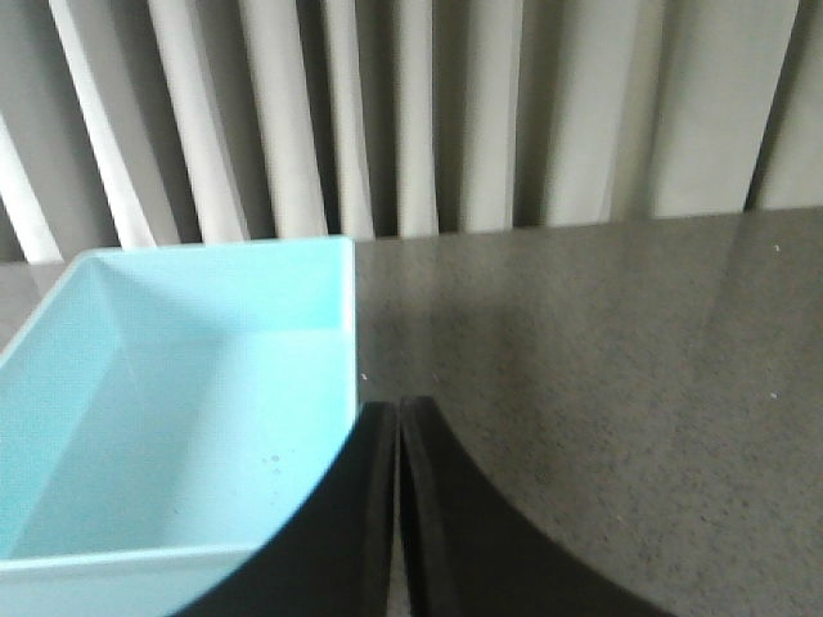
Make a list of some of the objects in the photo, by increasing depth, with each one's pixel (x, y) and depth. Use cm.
1. light blue plastic bin: [165, 413], 52.7 cm
2. white curtain: [127, 124], 69.5 cm

